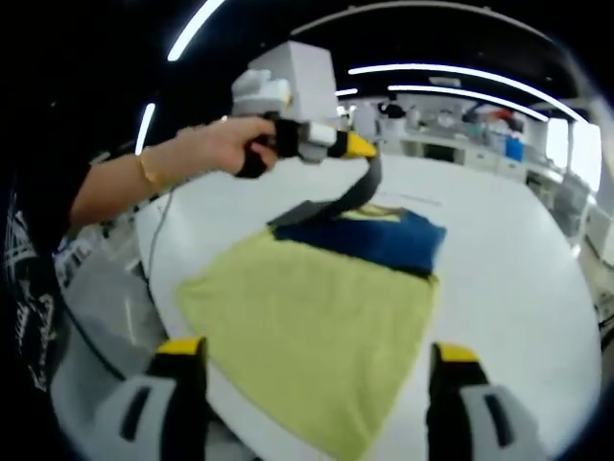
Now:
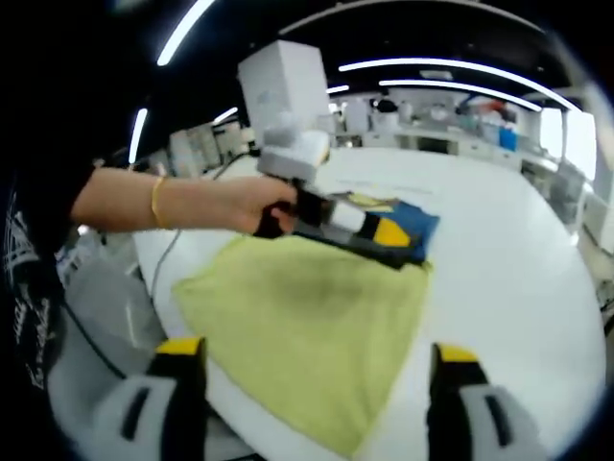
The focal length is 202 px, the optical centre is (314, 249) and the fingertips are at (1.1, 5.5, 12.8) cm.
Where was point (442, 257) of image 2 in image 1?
[448, 269]
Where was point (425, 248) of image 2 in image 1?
[431, 260]
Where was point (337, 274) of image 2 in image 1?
[341, 282]
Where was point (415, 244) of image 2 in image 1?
[421, 255]
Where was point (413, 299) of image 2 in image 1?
[418, 311]
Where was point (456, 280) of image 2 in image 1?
[460, 294]
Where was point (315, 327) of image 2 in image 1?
[317, 334]
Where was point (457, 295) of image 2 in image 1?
[461, 308]
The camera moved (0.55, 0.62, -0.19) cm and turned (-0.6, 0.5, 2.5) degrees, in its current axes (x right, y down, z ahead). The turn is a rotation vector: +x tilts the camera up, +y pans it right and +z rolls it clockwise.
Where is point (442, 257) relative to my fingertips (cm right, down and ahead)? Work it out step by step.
Match in image 1: (448, 269)
Lens distortion: too large to triangulate
Estimated depth ≈ 25.3 cm
Right of the camera ≈ 18.6 cm
Down from the camera ≈ 1.2 cm
Offset = (right, down, depth) - fingertips = (18.6, 1.2, 25.3) - (1.1, 5.5, 12.8) = (17.5, -4.3, 12.5) cm
Between the fingers? no
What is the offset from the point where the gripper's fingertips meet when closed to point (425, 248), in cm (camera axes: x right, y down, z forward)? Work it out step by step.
Match in image 1: (431, 260)
Lens distortion: too large to triangulate
Estimated depth ≈ 26.3 cm
Right of the camera ≈ 16.1 cm
Down from the camera ≈ -0.2 cm
Offset = (right, down, depth) - fingertips = (16.1, -0.2, 26.3) - (1.1, 5.5, 12.8) = (15.0, -5.7, 13.5) cm
Between the fingers? no
